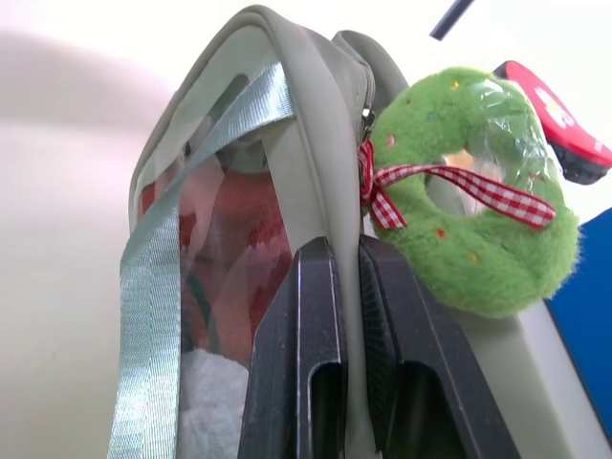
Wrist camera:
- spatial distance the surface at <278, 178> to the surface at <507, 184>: 60 millimetres
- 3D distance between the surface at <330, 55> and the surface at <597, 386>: 419 millimetres
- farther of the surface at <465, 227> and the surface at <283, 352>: The surface at <465, 227>
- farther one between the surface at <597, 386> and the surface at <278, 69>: The surface at <597, 386>
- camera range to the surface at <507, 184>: 94 millimetres
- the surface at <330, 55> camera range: 120 millimetres
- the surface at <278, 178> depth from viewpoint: 109 millimetres
